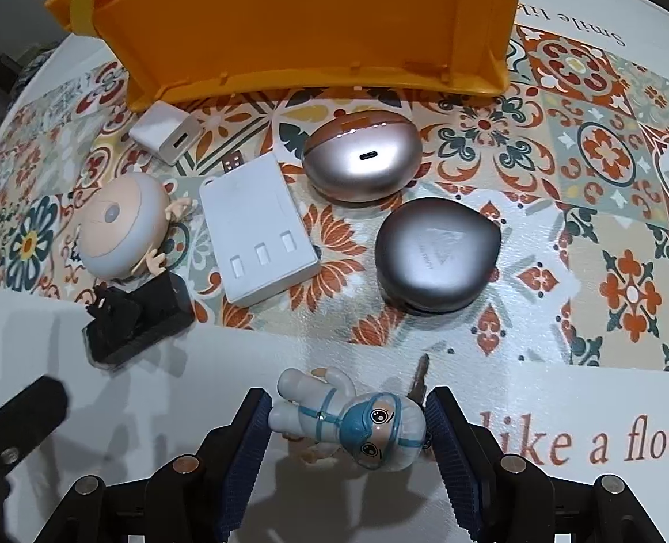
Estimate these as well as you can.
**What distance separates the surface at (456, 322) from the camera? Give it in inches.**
Its depth is about 6.3 in.

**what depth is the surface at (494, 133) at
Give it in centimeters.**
Looks like 19.4 cm.

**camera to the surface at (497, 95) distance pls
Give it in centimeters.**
18.8 cm or so.

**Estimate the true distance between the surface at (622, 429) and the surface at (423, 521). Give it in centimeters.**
It's about 11.7 cm.

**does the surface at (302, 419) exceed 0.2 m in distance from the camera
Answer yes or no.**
No

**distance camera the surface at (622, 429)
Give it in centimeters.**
It's 12.7 cm away.

